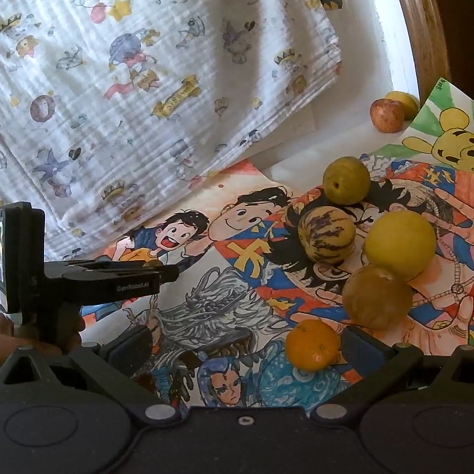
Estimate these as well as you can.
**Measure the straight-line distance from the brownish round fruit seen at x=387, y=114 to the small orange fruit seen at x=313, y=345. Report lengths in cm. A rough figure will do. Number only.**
42

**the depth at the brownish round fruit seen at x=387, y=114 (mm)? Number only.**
408

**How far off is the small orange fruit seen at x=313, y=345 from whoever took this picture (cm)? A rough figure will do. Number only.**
18

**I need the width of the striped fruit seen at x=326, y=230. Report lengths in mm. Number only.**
51

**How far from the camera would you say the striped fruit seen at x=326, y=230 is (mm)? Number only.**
236

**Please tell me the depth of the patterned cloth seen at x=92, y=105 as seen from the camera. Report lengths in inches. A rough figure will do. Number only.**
11

